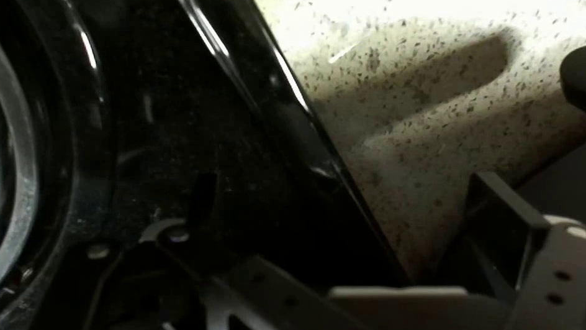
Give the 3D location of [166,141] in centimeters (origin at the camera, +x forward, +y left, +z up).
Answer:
(17.4, 5.0, 0.9)

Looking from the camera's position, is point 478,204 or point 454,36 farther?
point 454,36

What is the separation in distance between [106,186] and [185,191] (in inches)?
1.22

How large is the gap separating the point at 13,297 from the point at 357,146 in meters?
0.185

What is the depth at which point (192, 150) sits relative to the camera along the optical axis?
0.589ft

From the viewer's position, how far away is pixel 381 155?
0.274 meters

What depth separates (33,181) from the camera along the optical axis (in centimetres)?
15.4

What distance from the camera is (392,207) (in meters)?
0.295

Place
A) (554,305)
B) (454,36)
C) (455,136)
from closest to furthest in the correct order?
(554,305)
(454,36)
(455,136)

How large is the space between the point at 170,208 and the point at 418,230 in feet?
0.600

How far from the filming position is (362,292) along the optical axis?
0.332 ft

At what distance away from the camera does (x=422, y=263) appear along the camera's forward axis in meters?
0.325

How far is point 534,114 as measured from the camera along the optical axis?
0.966ft

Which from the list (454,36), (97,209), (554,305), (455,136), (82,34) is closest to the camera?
(554,305)

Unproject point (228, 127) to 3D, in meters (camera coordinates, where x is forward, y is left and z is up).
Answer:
(0.180, 0.026, 0.015)

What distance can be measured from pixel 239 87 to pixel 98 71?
5.1cm

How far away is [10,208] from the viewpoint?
157mm

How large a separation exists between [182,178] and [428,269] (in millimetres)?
212

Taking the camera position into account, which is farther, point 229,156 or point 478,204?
point 229,156

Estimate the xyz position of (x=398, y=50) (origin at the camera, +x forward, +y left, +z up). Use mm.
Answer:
(247, -56, 62)

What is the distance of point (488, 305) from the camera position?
98 mm

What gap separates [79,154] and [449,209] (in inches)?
9.25
